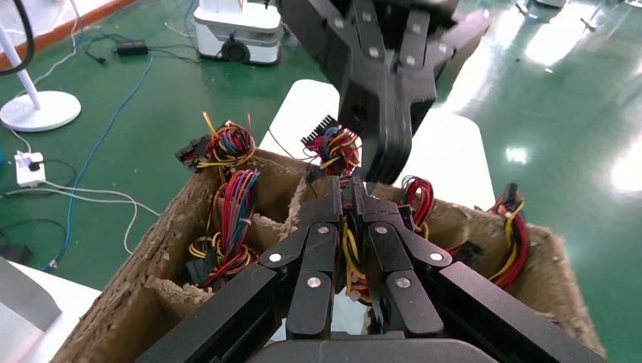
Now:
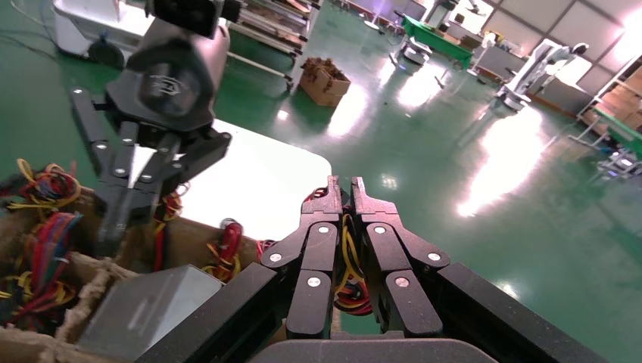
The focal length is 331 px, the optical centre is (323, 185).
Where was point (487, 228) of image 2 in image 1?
out of view
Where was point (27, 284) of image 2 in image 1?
[218, 245]
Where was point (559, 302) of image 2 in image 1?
out of view
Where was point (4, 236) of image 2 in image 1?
[195, 196]
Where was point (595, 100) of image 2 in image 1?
out of view
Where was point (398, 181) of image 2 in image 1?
[543, 148]
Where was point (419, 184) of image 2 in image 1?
[572, 150]
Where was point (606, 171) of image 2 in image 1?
out of view
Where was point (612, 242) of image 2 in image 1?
out of view
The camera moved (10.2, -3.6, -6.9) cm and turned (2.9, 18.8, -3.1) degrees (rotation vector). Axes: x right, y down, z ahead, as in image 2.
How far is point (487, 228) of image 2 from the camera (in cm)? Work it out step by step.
Same point in image 1: out of view, so can't triangulate
Depth ≈ 277.8 cm
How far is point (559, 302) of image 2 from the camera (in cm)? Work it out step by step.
Same point in image 1: out of view, so can't triangulate
Depth ≈ 243.8 cm
